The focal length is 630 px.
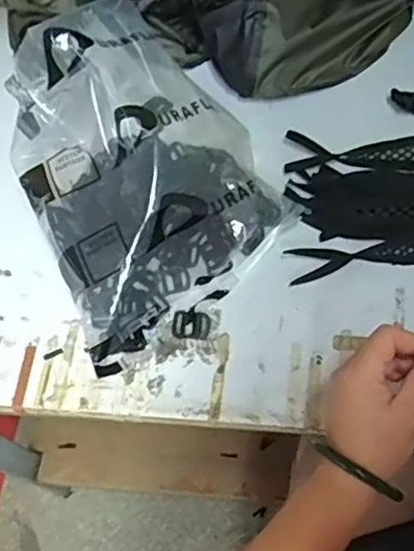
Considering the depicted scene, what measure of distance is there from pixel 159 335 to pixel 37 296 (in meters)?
0.139

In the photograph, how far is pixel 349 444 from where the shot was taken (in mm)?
419

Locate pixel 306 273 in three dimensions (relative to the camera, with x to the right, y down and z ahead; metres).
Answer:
(0.098, -0.002, 0.616)

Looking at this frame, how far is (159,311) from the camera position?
0.621m

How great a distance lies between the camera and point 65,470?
1.132 m

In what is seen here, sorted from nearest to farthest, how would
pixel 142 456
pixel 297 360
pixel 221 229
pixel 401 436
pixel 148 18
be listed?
pixel 401 436 < pixel 297 360 < pixel 221 229 < pixel 148 18 < pixel 142 456

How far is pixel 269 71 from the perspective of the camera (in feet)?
2.285

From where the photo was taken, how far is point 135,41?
69.9 centimetres

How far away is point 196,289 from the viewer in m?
0.624

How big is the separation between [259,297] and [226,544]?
761 mm

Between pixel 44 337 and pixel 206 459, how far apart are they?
0.568 m

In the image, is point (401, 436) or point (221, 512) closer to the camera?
point (401, 436)

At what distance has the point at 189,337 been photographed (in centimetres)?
60.7

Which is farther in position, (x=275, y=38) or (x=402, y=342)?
(x=275, y=38)

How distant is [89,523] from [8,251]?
76.7cm

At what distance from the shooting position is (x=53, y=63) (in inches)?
22.55

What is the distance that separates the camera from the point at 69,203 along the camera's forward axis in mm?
654

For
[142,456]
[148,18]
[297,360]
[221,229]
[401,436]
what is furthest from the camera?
[142,456]

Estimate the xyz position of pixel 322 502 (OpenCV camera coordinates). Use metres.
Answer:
(0.076, 0.150, 0.407)

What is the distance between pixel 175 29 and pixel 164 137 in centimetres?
13.7

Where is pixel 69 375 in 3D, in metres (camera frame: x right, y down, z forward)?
(-0.131, 0.096, 0.605)

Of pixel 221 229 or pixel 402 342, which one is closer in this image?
pixel 402 342

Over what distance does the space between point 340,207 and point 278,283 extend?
10.6 cm
